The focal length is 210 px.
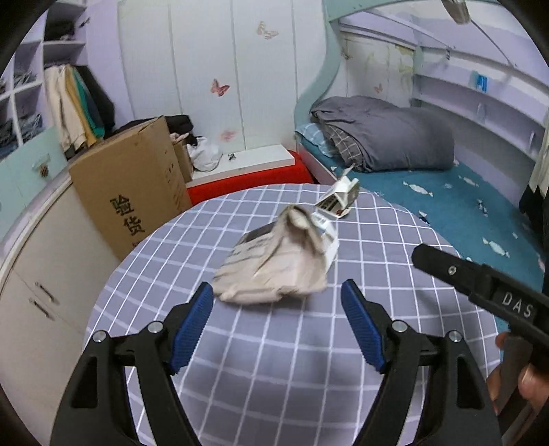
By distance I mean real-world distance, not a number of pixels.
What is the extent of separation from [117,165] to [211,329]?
2.599 feet

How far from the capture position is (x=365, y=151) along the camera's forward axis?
910mm

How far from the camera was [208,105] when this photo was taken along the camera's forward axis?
1.188m

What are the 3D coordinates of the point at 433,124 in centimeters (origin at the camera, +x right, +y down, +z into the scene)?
(94.0, -62.3, 88.2)

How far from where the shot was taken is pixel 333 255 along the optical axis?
0.250m

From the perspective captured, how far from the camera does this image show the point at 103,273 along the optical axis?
77.2 centimetres

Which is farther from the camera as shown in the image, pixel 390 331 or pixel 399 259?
pixel 399 259

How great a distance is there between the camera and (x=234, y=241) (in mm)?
300

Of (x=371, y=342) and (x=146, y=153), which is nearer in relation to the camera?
(x=371, y=342)

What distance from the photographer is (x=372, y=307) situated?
0.085 metres

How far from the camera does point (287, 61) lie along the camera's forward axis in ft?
3.603

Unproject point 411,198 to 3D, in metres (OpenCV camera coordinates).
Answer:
(0.631, -0.142, 0.827)

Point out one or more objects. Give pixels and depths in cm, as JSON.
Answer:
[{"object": "crumpled paper wad", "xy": [274, 271], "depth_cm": 19.0}, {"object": "round checked bench", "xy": [267, 347], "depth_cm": 18.4}]

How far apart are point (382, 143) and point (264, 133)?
0.848 metres

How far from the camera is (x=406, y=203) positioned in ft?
2.621

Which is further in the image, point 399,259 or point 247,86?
point 247,86

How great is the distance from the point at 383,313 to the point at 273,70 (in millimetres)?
1515

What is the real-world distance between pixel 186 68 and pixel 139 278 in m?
1.368
